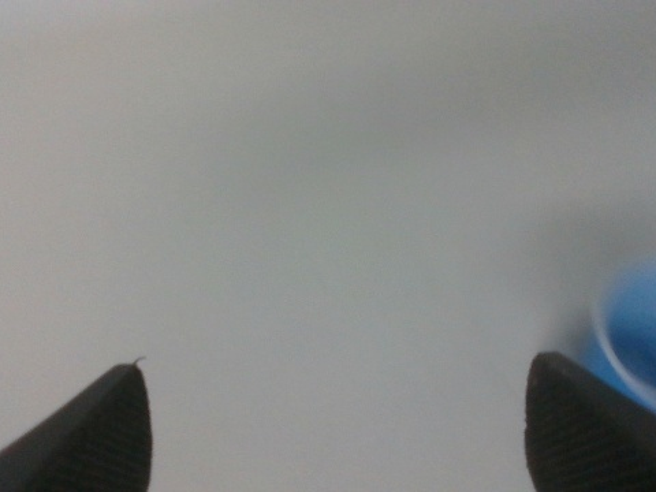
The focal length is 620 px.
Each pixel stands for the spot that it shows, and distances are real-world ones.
For the log: distance between the spot at (330, 157) and the spot at (187, 261)? No need to be exact. Answer in a sentence. -> Between the spot at (330, 157) and the spot at (187, 261), the distance is 0.13 m.
What's the depth to the spot at (302, 84)? No need to be exact. Answer in a sentence. -> The scene depth at the spot at (302, 84) is 0.49 m.
Roughly how far is the spot at (45, 407) from the spot at (477, 424) in the actual scene? No need to be exact. Answer in a sentence. -> A string stretched from the spot at (45, 407) to the spot at (477, 424) would measure 0.27 m.
From the camera, how far is the spot at (155, 372)? No need to be exact. Answer in a sentence. -> The estimated depth of the spot at (155, 372) from the camera is 0.40 m.
In this image, which is closer: the spot at (477, 424) or the spot at (187, 261)? Answer in a sentence. -> Weighing the spot at (477, 424) against the spot at (187, 261) for camera distance, the nearer is the spot at (477, 424).
